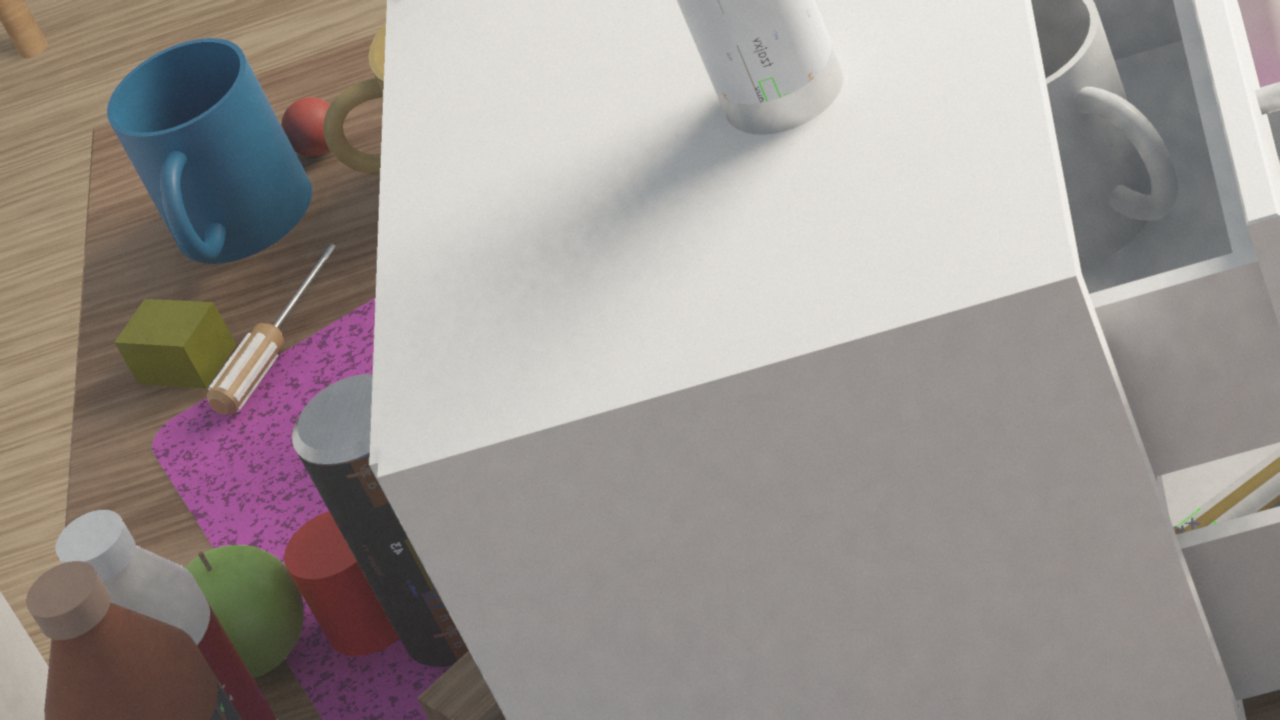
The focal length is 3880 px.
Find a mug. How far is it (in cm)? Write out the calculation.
Location: (210, 150)
Edge pixels: (157, 53), (264, 248)
Span in pixels = sqrt((264 - 157)^2 + (248 - 53)^2) = 222 px
Physical span: about 11.4 cm
Depth = focal length * physical span / span in pixels = 3880 * 11.4 / 222 = 199.2 cm
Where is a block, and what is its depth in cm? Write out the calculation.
Location: (175, 343)
Edge pixels: (116, 339), (234, 347)
Span in pixels = sqrt((234 - 116)^2 + (347 - 339)^2) = 118 px
Physical span: about 5.7 cm
Depth = focal length * physical span / span in pixels = 3880 * 5.7 / 118 = 187.4 cm
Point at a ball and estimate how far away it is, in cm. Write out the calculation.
Location: (306, 126)
Edge pixels: (304, 154), (305, 98)
Span in pixels = sqrt((305 - 304)^2 + (154 - 98)^2) = 56 px
Physical span: about 2.9 cm
Depth = focal length * physical span / span in pixels = 3880 * 2.9 / 56 = 200.9 cm
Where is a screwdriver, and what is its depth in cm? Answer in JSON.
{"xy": [254, 357], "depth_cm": 187.2}
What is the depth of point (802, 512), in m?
1.380
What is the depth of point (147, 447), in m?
1.873
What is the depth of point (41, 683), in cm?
234.3
